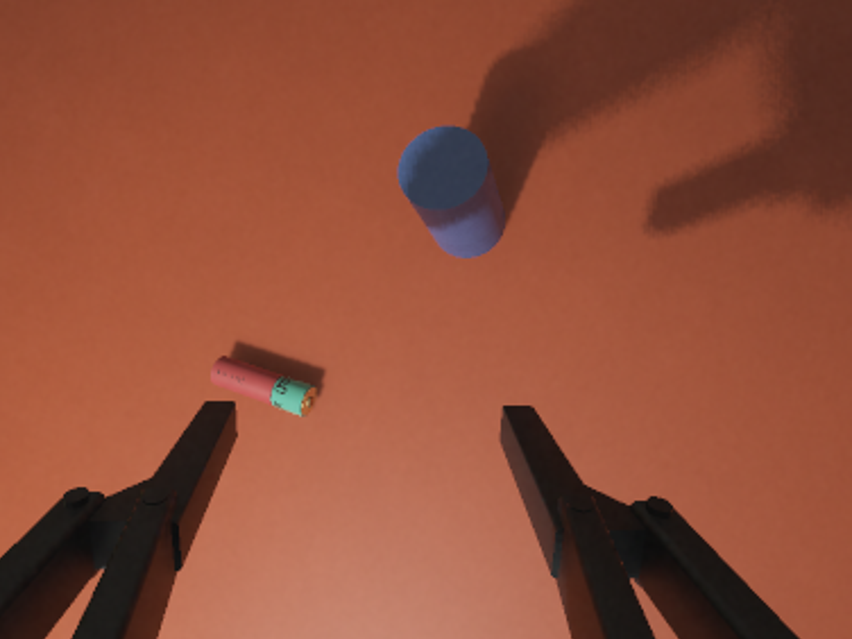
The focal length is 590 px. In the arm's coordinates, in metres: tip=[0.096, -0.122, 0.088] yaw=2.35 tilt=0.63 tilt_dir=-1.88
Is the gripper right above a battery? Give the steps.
Battery: pixel (263, 386)
Where the gripper would land, going straight down: (445, 430)
Offset right in the picture ~ -0.079 m
Offset up in the picture ~ 0.018 m
Picture right, in the arm's axes = (cos(yaw), sin(yaw)) = (cos(2.35), sin(2.35)) = (-0.703, 0.711)
Picture up, in the arm's axes = (-sin(yaw), cos(yaw)) = (-0.711, -0.703)
Move = offset right * picture right + offset up * picture up = -0.079 * (-0.703, 0.711) + 0.018 * (-0.711, -0.703) = (0.043, -0.069) m
New position = tip + move = (0.096, -0.122) + (0.043, -0.069) = (0.139, -0.191) m
Distance to move = sqrt(0.043**2 + (-0.069)**2) = 0.081 m
Lined up (within 0.02 m)? 0.081 >= 0.02, so no
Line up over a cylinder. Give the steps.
Cylinder: pixel (454, 191)
Where the gripper would land, going straight down: (445, 430)
Offset right in the picture ~ 0.016 m
Offset up in the picture ~ 0.082 m
Picture right, in the arm's axes = (cos(yaw), sin(yaw)) = (cos(2.35), sin(2.35)) = (-0.703, 0.711)
Picture up, in the arm's axes = (-sin(yaw), cos(yaw)) = (-0.711, -0.703)
Move = offset right * picture right + offset up * picture up = 0.016 * (-0.703, 0.711) + 0.082 * (-0.711, -0.703) = (-0.070, -0.046) m
New position = tip + move = (0.096, -0.122) + (-0.070, -0.046) = (0.026, -0.168) m
Distance to move = sqrt((-0.070)**2 + (-0.046)**2) = 0.084 m
Lined up before moving (within 0.02 m)? 0.084 >= 0.02, so no
